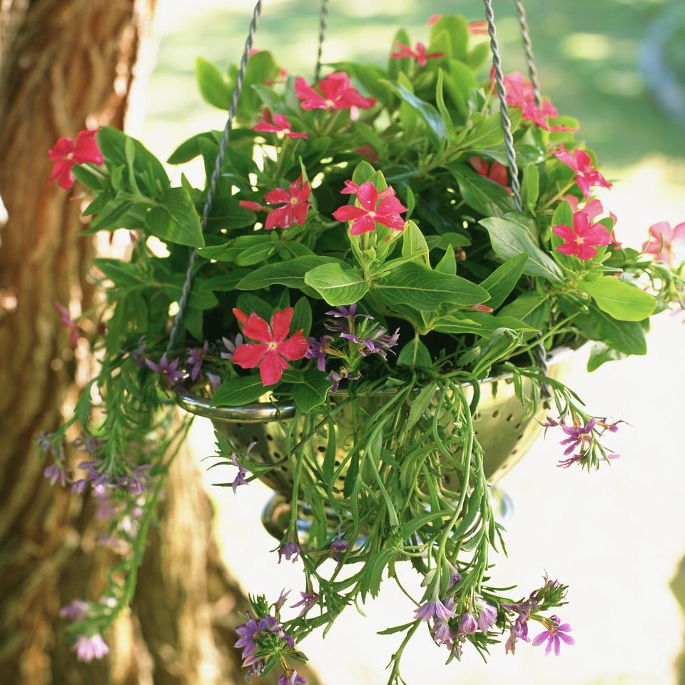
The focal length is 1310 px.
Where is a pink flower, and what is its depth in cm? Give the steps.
Position in the image: (331, 93)
Endpoints: (295, 90), (374, 98)
Span in pixels = sqrt((374 - 295)^2 + (98 - 90)^2) = 79 px
Actual span ≈ 5.5 cm
Distance from the camera = focal length * actual span / span in pixels = 1310 * 5.5 / 79 = 91.2 cm
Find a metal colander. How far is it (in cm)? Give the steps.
Position in the image: (489, 428)
Endpoints: (183, 408), (540, 417)
Span in pixels = sqrt((540 - 183)^2 + (417 - 408)^2) = 357 px
Actual span ≈ 22.9 cm
Distance from the camera = focal length * actual span / span in pixels = 1310 * 22.9 / 357 = 84.0 cm
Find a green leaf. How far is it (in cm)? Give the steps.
Position in the image: (428, 288)
Endpoints: (341, 302), (488, 295)
Span in pixels = sqrt((488 - 341)^2 + (302 - 295)^2) = 147 px
Actual span ≈ 8.2 cm
Distance from the camera = focal length * actual span / span in pixels = 1310 * 8.2 / 147 = 73.1 cm
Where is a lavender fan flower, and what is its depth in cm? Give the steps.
Position in the image: (554, 636)
Endpoints: (533, 646), (570, 626)
Span in pixels = sqrt((570 - 533)^2 + (646 - 626)^2) = 42 px
Actual span ≈ 2.4 cm
Distance from the camera = focal length * actual span / span in pixels = 1310 * 2.4 / 42 = 74.9 cm
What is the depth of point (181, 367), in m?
0.861
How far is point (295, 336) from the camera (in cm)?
76.3
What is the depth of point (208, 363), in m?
0.863
